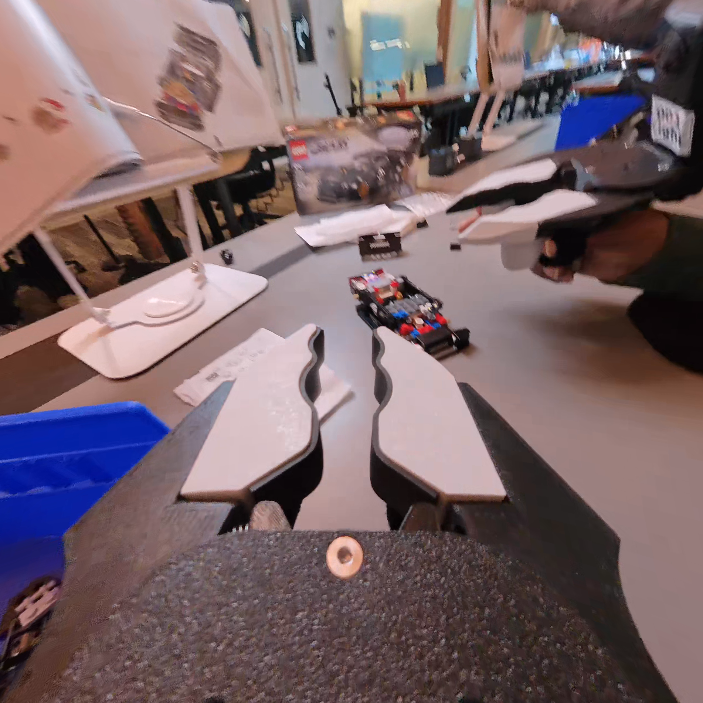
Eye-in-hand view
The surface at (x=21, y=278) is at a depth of 69 inches.
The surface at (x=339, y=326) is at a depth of 13 inches.
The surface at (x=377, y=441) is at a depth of 3 inches.
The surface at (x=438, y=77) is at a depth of 154 inches.
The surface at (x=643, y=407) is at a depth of 9 inches.
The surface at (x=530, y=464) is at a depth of 3 inches.
